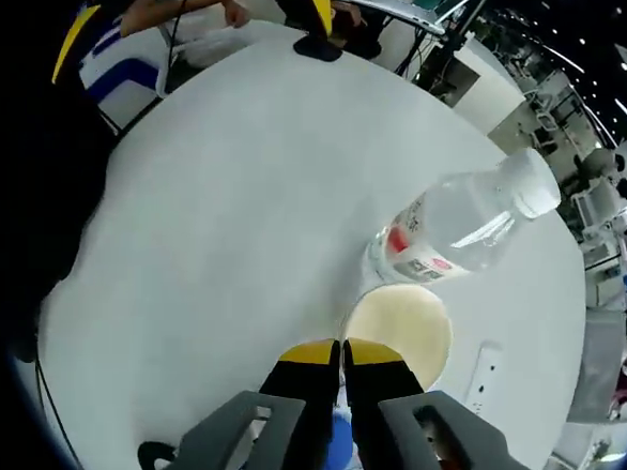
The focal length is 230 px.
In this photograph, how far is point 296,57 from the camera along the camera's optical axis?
1.125ft

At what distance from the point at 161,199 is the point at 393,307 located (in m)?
0.248

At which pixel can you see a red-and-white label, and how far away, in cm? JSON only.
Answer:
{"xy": [422, 267], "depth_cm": 12.9}

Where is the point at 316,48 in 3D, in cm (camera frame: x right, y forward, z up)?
(-0.7, 34.0, 37.2)

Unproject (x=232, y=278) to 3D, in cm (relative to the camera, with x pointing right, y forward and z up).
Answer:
(-7.5, 19.7, -4.0)

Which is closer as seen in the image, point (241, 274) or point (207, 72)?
point (241, 274)

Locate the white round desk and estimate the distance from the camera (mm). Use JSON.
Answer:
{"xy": [222, 246], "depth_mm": 205}

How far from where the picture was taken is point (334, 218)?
0.235 metres

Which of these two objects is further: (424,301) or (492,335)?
(492,335)

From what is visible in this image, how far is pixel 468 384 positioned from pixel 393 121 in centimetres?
40.2

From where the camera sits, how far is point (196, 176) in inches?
8.84

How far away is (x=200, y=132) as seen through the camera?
0.246 meters

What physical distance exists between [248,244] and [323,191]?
0.324 ft

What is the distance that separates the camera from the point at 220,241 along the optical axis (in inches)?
8.13

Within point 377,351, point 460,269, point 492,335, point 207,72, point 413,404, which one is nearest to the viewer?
point 413,404

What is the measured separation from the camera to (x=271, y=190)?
0.769 ft

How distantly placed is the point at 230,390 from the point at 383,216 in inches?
9.50

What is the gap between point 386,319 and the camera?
4.82 inches

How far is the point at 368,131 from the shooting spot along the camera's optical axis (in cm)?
29.4

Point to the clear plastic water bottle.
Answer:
[462, 229]
